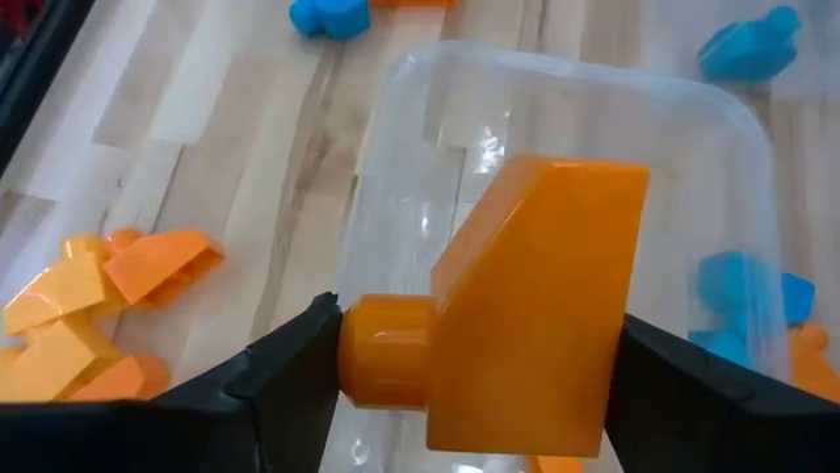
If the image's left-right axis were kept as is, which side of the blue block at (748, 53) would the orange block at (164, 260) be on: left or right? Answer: left
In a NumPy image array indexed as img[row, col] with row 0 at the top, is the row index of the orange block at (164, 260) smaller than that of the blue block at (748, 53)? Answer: no
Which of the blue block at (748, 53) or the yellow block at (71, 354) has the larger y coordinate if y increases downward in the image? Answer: the yellow block
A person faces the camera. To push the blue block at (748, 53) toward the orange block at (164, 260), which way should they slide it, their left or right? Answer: right
